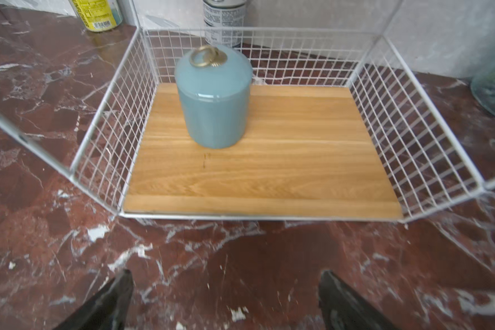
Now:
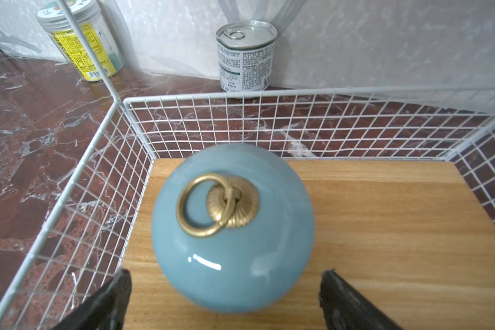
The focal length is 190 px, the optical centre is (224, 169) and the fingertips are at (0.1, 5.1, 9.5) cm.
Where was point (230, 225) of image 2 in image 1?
[213, 65]
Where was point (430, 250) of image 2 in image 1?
[325, 126]
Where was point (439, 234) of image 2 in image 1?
[331, 120]
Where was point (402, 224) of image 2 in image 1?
[313, 116]
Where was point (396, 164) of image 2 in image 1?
[316, 88]
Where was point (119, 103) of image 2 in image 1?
[140, 31]
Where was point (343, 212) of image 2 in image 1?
[282, 110]
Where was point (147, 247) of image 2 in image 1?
[159, 129]
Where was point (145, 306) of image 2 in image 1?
[160, 155]
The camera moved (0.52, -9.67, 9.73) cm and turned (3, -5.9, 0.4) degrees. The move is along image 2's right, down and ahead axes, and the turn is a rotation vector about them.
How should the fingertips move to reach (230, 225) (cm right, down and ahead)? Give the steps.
In image 1: (213, 65)
Lens distortion: small, but non-square pixels can throw off triangulation
Depth by eye ≈ 7.3 cm
Right of the camera ≈ 0.2 cm
Down from the camera ≈ 2.0 cm
From the fingertips = (right, down, depth) - fingertips = (0.2, 2.0, 7.3) - (0.1, 5.1, 9.5) = (0.1, -3.1, -2.2) cm
Between the fingers? no
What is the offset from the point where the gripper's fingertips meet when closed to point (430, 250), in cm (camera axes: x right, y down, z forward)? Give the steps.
In image 1: (325, 126)
Lens distortion: small, but non-square pixels can throw off triangulation
Depth by eye ≈ 14.0 cm
Right of the camera ≈ 15.3 cm
Down from the camera ≈ 5.5 cm
From the fingertips = (right, down, depth) - fingertips = (15.3, 5.5, 14.0) - (0.1, 5.1, 9.5) = (15.2, 0.4, 4.5) cm
Between the fingers? no
